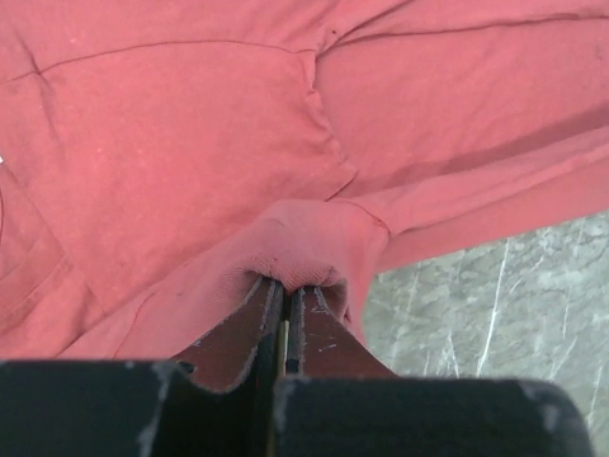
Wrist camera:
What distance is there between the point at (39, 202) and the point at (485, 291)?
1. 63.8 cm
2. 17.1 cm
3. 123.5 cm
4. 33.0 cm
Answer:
4.
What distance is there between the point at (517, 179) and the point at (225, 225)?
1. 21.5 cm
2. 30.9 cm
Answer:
1.
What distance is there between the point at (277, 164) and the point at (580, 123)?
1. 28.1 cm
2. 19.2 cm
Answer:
1.
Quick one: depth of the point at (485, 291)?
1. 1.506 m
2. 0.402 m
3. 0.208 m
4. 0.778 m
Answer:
2.
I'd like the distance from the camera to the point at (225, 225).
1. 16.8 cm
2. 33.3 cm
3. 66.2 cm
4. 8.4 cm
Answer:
2.
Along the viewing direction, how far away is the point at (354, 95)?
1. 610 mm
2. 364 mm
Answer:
2.
